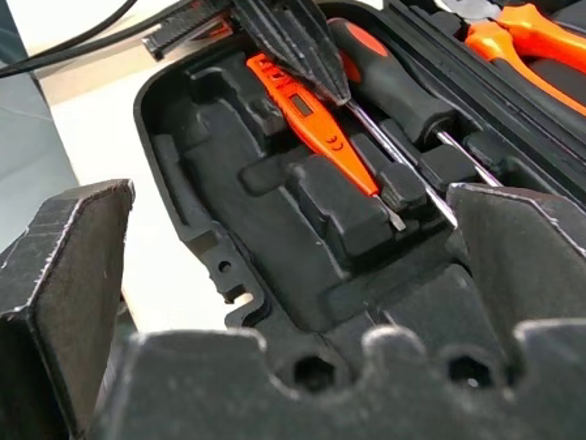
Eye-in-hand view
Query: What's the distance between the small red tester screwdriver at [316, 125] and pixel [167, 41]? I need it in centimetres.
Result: That's roughly 10.4 centimetres.
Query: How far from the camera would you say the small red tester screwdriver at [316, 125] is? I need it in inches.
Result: It's roughly 9.4 inches from the lens.
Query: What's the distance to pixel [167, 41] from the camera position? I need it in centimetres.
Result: It's about 27.5 centimetres away.
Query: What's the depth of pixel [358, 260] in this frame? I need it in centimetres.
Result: Looks like 20.9 centimetres.
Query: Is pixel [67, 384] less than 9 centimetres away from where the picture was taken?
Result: Yep
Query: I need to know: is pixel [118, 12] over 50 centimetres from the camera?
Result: Nope
